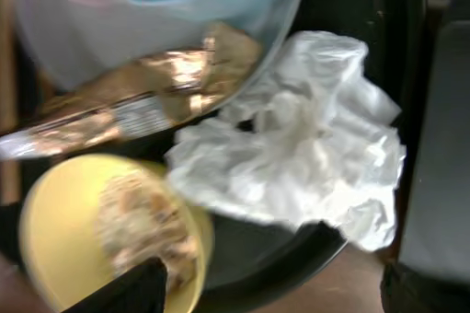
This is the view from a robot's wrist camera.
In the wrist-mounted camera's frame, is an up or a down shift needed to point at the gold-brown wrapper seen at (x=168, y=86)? Up.
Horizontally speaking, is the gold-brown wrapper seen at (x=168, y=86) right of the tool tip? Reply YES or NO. NO.
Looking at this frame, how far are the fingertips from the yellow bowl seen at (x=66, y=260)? 172 mm.
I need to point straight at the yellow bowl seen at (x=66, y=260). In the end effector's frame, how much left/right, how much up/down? Left: 136 mm; down: 68 mm.
